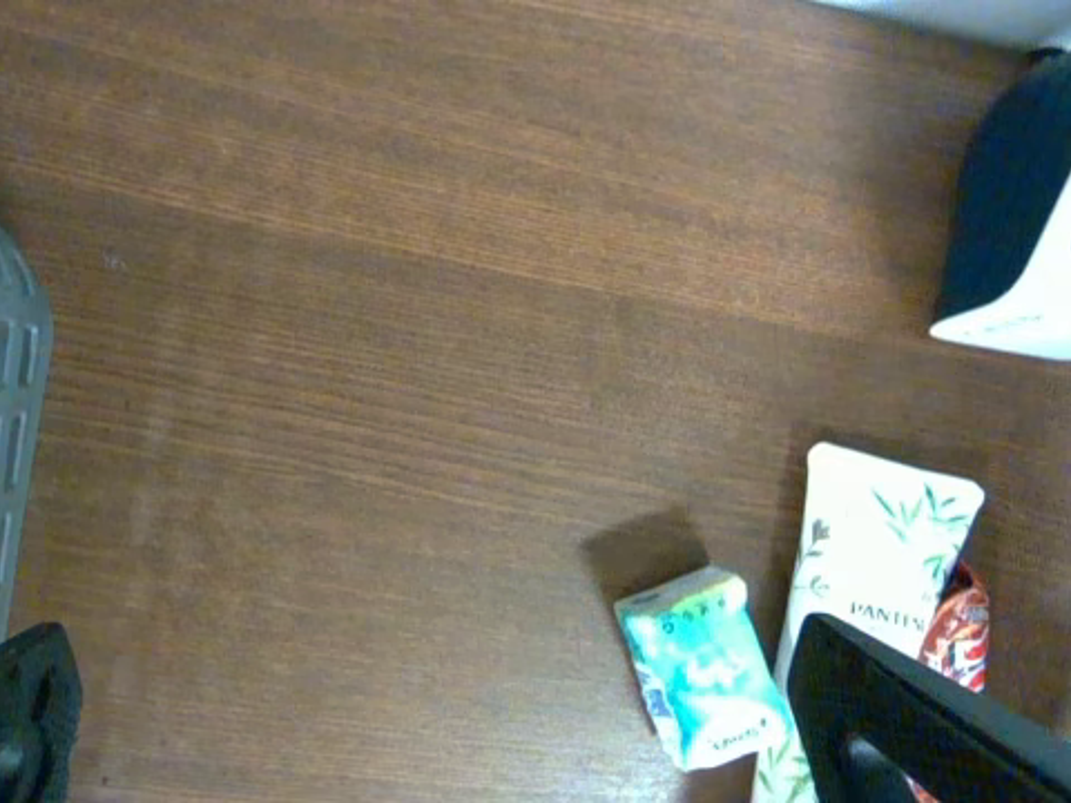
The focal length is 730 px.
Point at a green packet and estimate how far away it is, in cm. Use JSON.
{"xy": [717, 705], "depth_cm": 29.7}
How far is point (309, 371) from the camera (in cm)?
31.6
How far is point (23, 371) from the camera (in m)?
0.269
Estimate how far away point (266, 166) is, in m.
0.313
